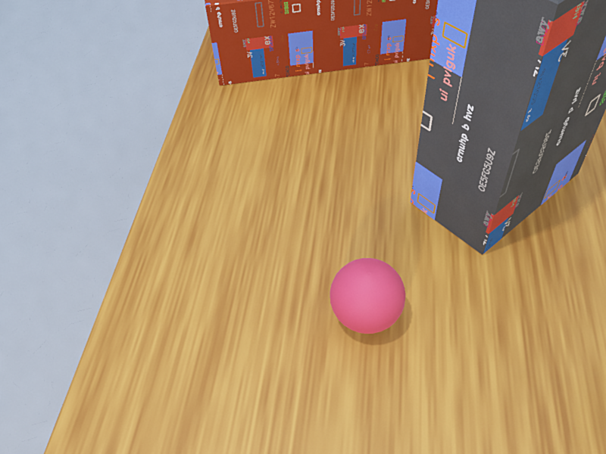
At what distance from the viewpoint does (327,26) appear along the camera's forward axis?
1.487 ft

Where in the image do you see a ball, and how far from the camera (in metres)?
(367, 295), 0.309 metres

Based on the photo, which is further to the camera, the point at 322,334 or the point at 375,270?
the point at 322,334

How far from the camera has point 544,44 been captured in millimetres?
256

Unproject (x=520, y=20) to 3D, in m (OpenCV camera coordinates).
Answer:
(0.090, -0.086, 0.259)

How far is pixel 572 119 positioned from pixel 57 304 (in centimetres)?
104.2

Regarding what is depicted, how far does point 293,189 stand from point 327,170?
2.8 cm

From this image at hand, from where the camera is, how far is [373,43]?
0.471 meters

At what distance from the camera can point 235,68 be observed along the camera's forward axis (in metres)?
0.469

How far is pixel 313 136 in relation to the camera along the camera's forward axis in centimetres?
43.9

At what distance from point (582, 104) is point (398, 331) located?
15.5 cm

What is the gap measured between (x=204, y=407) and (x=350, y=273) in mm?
100

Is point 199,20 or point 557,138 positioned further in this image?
point 199,20

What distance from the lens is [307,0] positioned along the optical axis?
0.435 m

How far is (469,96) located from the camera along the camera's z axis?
305mm

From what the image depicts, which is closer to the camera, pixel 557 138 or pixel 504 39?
pixel 504 39

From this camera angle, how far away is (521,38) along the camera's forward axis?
263mm

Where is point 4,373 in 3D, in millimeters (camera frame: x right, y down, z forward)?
(-514, 253, 1072)
